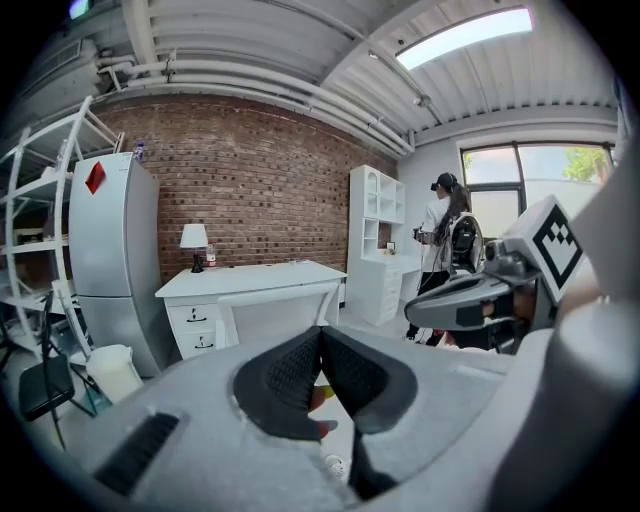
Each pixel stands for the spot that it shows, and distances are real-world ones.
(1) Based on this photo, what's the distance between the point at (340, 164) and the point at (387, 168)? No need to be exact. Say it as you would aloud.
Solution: One hundred nine centimetres.
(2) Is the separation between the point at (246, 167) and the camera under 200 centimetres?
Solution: Yes.
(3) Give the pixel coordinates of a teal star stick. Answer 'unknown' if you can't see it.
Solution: unknown
